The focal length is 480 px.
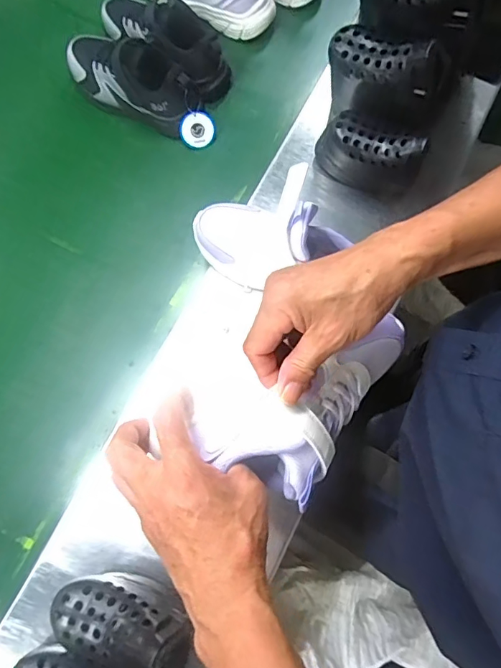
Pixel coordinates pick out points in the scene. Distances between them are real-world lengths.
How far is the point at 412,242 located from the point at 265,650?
266 mm

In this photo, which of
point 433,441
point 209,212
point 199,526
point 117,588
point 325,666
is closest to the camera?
point 199,526

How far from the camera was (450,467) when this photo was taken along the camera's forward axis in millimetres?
323

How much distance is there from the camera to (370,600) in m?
0.753

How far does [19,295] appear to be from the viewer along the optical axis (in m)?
0.631

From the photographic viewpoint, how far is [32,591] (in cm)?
52.6

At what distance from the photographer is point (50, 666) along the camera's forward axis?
471mm

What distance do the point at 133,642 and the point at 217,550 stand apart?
0.185 m

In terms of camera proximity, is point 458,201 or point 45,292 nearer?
point 458,201

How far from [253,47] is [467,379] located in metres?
0.630

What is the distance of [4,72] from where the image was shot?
0.732 metres

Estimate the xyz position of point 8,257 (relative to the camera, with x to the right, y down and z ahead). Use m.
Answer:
(-0.319, -0.102, 0.643)

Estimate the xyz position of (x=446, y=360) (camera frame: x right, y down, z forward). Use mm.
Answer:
(146, 20, 354)

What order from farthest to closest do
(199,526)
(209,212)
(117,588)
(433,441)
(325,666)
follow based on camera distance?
(325,666) > (209,212) > (117,588) > (433,441) > (199,526)

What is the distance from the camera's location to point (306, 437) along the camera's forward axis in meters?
0.352

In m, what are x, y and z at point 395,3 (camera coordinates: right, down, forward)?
(0.156, -0.357, 0.502)

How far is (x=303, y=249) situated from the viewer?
19.21 inches

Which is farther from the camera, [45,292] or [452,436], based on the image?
[45,292]

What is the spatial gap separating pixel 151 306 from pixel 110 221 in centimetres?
13.7

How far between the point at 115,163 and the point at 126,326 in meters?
0.239

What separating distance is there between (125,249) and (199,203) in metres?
0.119

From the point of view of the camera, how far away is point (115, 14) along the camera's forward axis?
2.224 feet

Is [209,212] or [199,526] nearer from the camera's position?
[199,526]
